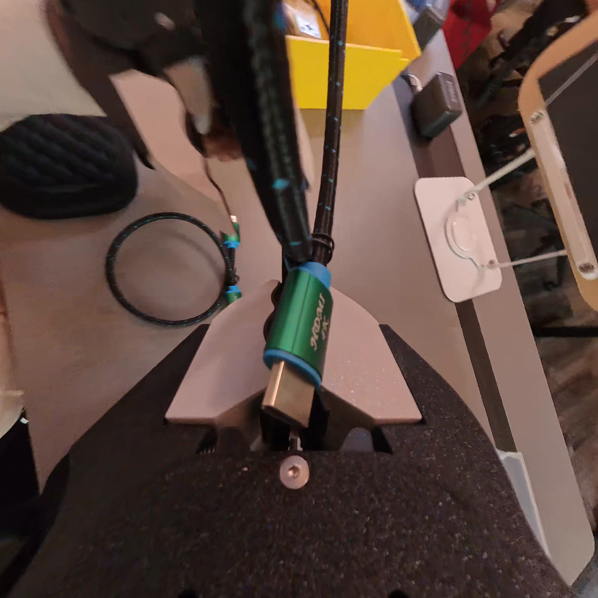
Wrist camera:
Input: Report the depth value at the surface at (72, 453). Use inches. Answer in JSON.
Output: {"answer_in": 8.7}
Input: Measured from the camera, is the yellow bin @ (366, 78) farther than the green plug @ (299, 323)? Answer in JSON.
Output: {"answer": true}
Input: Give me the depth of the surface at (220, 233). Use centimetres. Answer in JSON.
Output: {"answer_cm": 30.6}
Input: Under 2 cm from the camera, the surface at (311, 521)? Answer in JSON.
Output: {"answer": false}
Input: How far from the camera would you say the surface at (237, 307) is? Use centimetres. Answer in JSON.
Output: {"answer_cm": 10.4}
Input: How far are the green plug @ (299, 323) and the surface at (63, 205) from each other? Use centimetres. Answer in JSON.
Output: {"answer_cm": 30.4}
